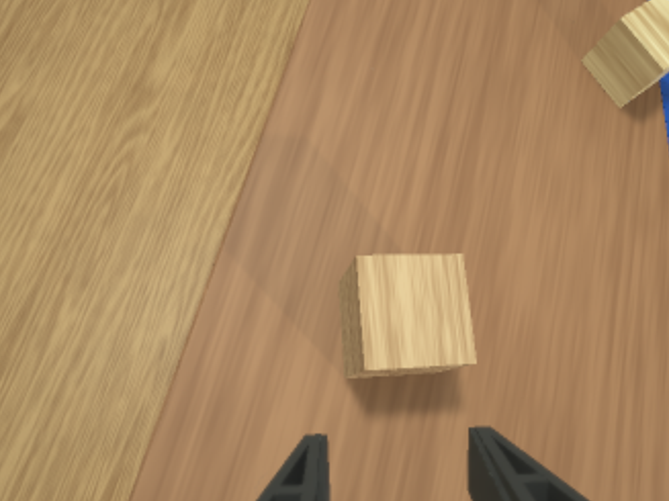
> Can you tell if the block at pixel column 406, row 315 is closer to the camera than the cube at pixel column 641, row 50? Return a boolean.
True
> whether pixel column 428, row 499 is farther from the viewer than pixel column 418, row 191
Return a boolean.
False
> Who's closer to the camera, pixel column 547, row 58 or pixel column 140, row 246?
Pixel column 547, row 58
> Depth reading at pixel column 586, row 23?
37 cm
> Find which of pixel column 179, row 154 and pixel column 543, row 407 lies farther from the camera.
Pixel column 179, row 154
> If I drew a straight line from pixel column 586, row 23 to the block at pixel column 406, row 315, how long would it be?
28 cm
